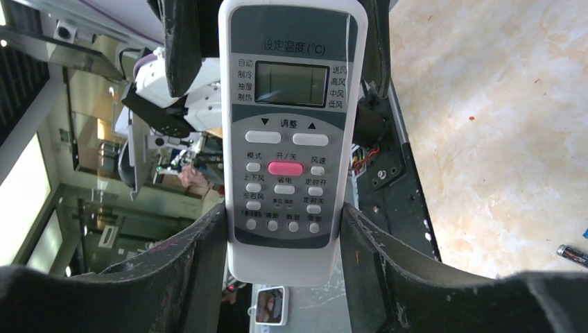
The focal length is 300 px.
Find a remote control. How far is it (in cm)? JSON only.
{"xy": [292, 41], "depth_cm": 10.6}
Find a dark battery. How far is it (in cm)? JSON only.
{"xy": [568, 252], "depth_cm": 23.5}
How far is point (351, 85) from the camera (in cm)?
11.2
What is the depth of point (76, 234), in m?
4.832
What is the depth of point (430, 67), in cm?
44.0
